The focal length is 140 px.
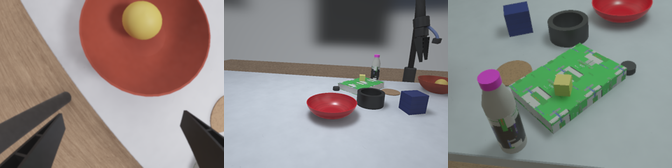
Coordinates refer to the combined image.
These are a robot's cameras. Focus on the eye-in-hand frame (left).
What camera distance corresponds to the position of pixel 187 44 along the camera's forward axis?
0.185 meters

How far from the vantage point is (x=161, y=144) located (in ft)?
0.768

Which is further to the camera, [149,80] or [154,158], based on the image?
[154,158]

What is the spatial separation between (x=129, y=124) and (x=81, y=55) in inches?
5.70

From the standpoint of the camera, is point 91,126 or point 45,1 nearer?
point 45,1

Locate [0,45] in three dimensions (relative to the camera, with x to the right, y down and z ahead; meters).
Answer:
(-1.067, -0.374, 0.954)

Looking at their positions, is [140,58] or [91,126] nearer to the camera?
[140,58]

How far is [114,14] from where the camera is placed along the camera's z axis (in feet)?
0.649

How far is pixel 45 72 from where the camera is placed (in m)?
0.957

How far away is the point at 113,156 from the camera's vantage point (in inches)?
40.02

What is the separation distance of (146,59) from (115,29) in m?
0.068

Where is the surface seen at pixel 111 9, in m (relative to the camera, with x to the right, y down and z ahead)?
(0.000, -0.116, 0.191)

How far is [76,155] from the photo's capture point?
104.0 cm

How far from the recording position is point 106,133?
989 mm

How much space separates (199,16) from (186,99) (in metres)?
0.143

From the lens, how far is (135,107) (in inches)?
8.94

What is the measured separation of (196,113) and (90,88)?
7.97 inches
